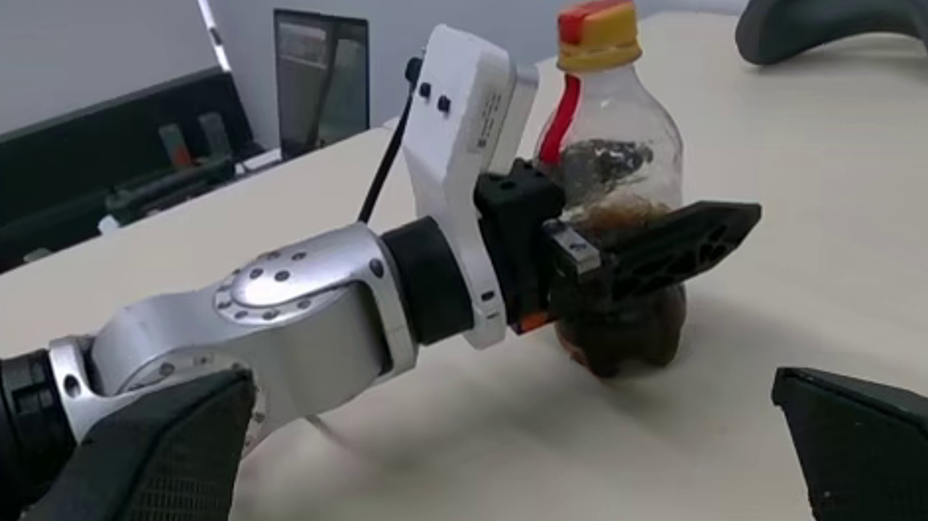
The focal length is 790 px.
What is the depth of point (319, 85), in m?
0.95
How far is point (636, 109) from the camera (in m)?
0.30
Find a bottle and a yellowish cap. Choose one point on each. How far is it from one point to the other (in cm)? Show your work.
Bottle: at (610, 144), depth ≈ 29.8 cm
Yellowish cap: at (596, 26), depth ≈ 28.0 cm
Difference across the image ≈ 4.0 cm
Depth difference = 29.8 − 28.0 = 1.8 cm
Distance = √(difference across the image² + depth difference²) = √(4.0² + 1.8²) = 4.4 cm
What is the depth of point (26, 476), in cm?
26.1
